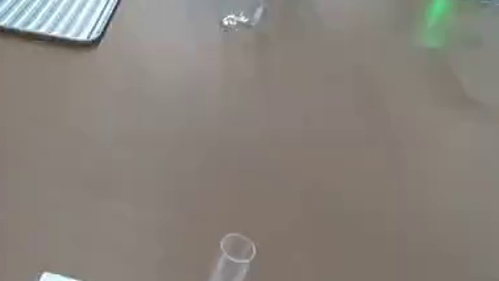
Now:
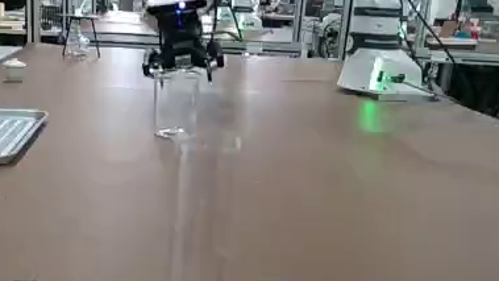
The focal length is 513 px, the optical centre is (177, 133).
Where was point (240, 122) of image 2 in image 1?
[305, 13]
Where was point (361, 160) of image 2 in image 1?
[404, 83]
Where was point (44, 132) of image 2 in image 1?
[122, 5]
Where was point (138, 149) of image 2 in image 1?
[204, 40]
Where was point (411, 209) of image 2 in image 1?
[427, 150]
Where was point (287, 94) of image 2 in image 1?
out of view
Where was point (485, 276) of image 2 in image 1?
[457, 231]
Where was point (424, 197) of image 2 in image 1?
[444, 138]
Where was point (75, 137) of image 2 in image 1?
[149, 16]
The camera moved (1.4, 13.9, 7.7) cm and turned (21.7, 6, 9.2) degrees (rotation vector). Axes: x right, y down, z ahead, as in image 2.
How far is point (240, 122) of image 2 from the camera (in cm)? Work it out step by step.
In image 1: (305, 13)
Lens distortion: small
With the camera's turn undone = (305, 13) rotated by (-21.7, -6, -9.2) degrees = (242, 196)
Shift in y = 196 - 122 = 74 px
Pixels from centre = 196 - 133 = 63 px
Depth = (focal length · move down - pixels from centre · move ahead) / shift = (513 · 13.9 - 63 · 7.7) / 74 = (7130.7 - 485.1) / 74 = 6645.6 / 74 = 89.8 cm
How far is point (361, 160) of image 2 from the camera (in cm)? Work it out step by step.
In image 1: (404, 83)
Lens distortion: small
With the camera's turn undone = (404, 83) rotated by (-21.7, -6, -9.2) degrees = (351, 247)
Shift in y = 247 - 160 = 87 px
Pixels from centre = 247 - 133 = 114 px
Depth = (focal length · move down - pixels from centre · move ahead) / shift = (513 · 13.9 - 114 · 7.7) / 87 = (7130.7 - 877.8) / 87 = 6252.9 / 87 = 71.9 cm
